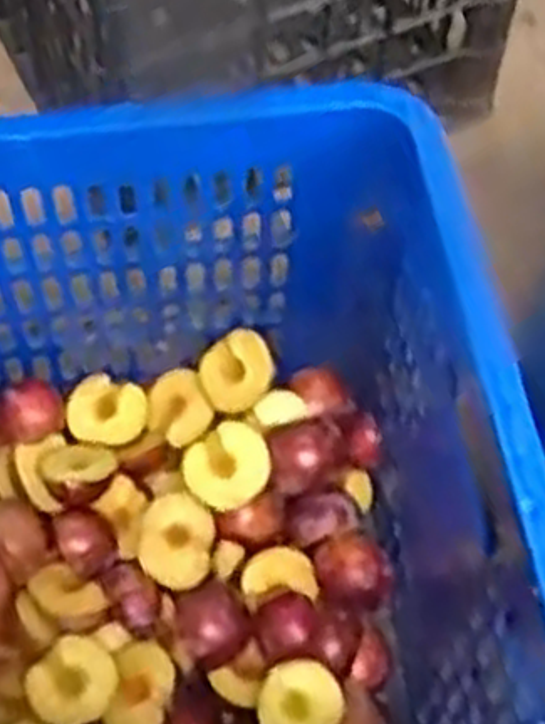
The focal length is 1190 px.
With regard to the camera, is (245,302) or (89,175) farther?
(245,302)

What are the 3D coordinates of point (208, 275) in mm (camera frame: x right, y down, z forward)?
(-38, -51, 702)

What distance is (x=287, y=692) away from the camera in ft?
2.292

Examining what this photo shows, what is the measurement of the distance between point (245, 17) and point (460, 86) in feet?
0.760

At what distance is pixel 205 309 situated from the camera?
736mm

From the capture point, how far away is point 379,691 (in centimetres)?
73.3

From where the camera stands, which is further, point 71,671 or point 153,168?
point 71,671

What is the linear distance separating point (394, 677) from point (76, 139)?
14.56 inches

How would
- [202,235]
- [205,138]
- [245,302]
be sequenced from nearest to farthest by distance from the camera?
[205,138] → [202,235] → [245,302]

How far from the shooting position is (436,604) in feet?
2.342

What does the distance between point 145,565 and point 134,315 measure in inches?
5.81

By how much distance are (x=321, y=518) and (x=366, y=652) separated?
80 mm

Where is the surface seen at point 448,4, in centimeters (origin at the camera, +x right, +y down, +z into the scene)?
(12.9, -26.0, 85.5)

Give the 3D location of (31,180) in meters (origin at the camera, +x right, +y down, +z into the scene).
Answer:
(-0.122, -0.092, 0.593)

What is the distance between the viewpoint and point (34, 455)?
28.67 inches

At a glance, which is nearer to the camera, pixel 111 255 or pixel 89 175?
pixel 89 175

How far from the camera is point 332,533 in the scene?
73.0 cm

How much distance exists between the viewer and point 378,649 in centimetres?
73.2

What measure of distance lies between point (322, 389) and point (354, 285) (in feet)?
0.247

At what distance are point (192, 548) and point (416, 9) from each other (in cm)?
41.5

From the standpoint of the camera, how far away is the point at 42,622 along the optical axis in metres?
0.707

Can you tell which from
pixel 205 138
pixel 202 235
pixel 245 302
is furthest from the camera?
pixel 245 302

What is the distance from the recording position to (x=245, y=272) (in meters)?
0.698
